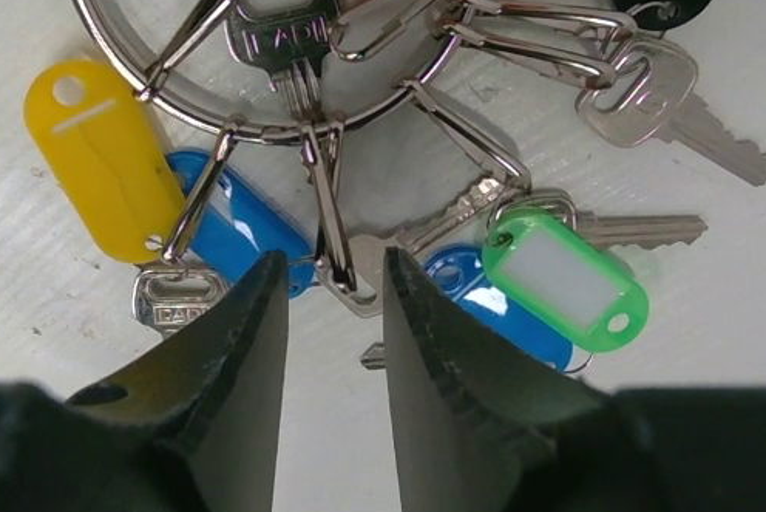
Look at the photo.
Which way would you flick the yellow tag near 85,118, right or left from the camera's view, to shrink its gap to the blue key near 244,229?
right
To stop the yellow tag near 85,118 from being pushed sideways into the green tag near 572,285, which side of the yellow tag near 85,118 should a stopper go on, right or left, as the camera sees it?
right
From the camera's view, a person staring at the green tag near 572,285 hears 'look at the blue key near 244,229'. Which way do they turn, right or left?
left
